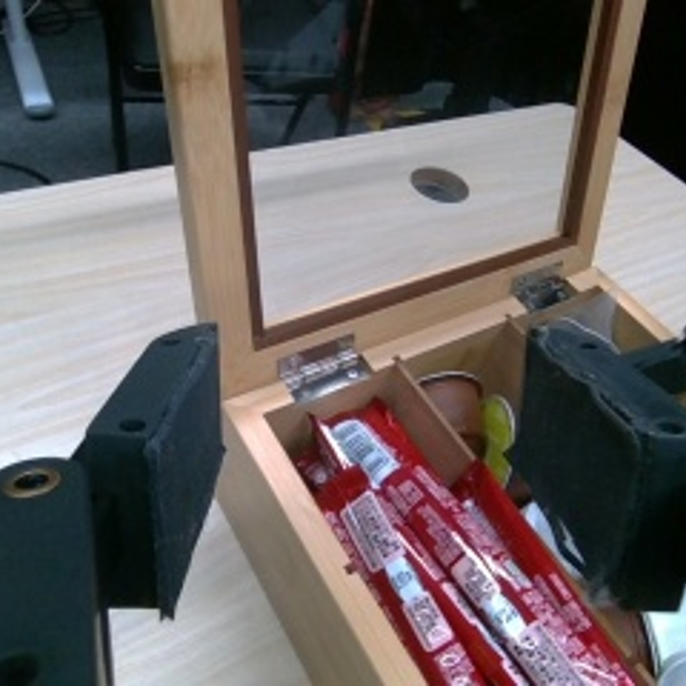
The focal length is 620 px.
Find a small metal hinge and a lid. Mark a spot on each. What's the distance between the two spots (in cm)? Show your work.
Small metal hinge: at (327, 367), depth ≈ 26.4 cm
Lid: at (401, 218), depth ≈ 26.9 cm
Gap in the image plane ≈ 7.2 cm
Depth gap = 26.9 - 26.4 = 0.5 cm
Straight-line distance = √(gap in the image plane² + depth gap²) = √(7.2² + 0.5²) = 7.2 cm
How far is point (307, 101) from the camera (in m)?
0.217
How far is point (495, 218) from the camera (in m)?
0.303
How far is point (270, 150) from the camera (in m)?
0.219
